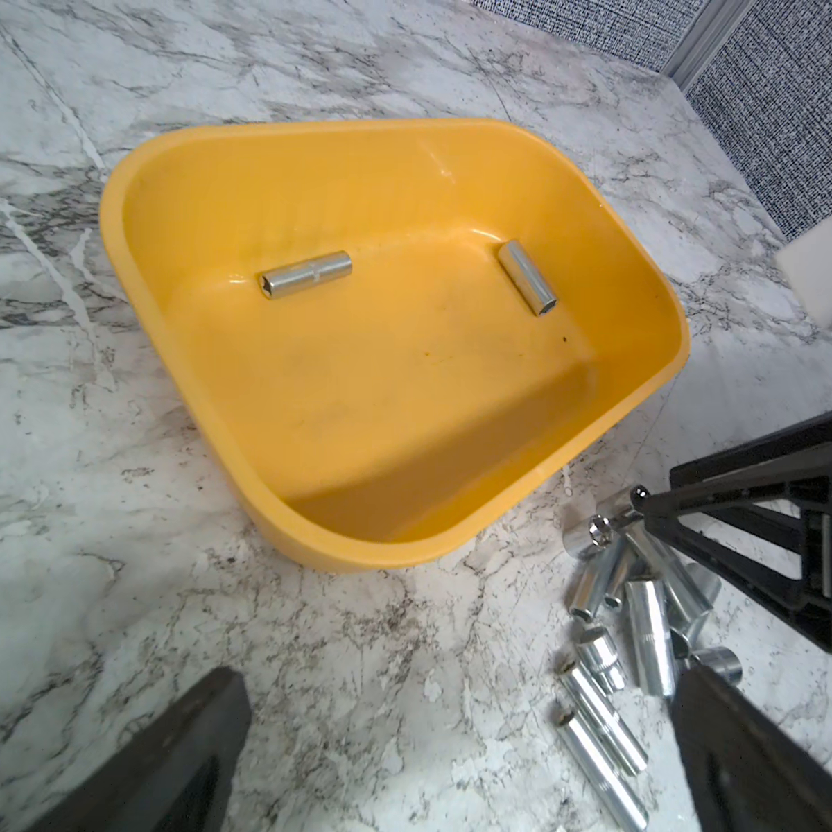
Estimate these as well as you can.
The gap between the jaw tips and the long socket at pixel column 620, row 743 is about 5.3 inches.
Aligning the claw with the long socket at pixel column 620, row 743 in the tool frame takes 2.6 inches right and 4.1 inches down.
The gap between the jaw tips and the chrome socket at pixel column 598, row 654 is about 4.9 inches.
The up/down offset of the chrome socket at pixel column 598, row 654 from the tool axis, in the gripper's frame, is 3.2 inches down.
